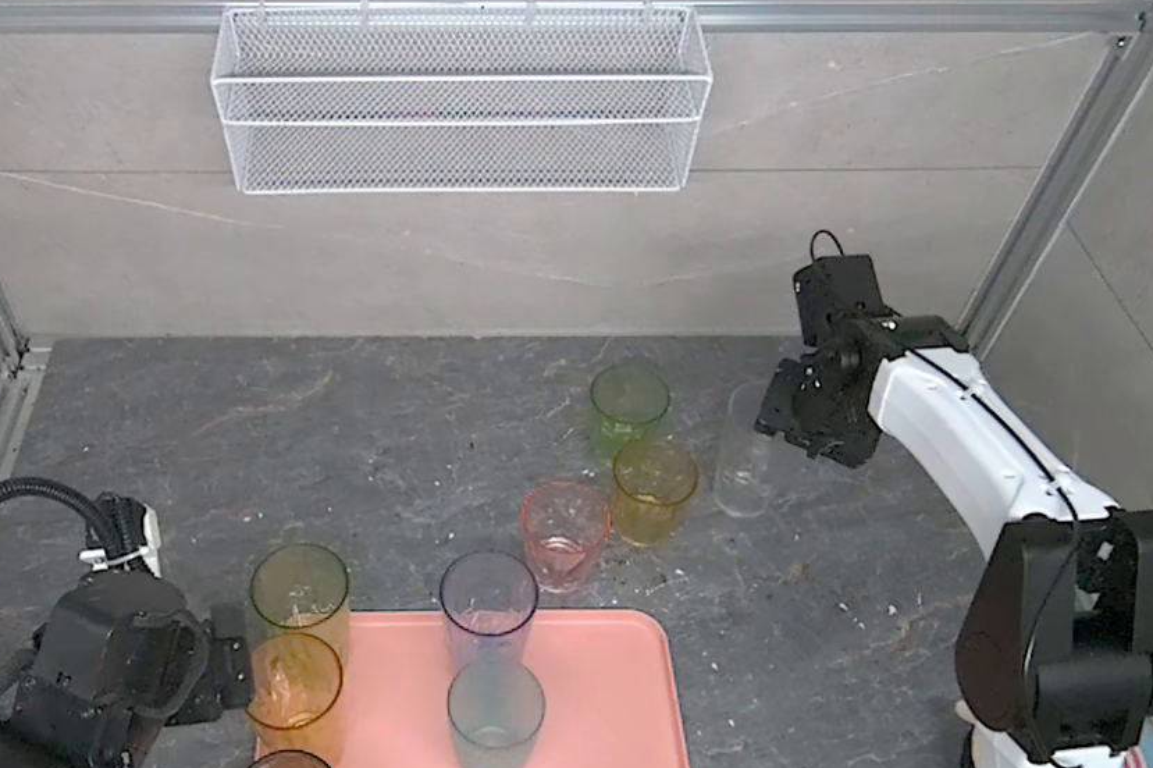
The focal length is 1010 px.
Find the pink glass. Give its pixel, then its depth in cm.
(563, 533), 104.4 cm
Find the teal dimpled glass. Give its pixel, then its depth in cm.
(495, 710), 90.8 cm
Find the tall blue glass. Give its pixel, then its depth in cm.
(477, 587), 85.3 cm
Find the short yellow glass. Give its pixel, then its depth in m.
(648, 475), 1.042 m
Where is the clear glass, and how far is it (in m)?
(744, 473), 1.017 m
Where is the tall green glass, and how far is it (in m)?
(287, 585), 0.875 m
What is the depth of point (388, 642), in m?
0.979
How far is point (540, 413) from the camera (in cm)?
116.5
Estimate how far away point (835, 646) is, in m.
0.974
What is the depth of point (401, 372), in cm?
121.1
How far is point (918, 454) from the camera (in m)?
0.679
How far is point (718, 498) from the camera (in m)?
1.073
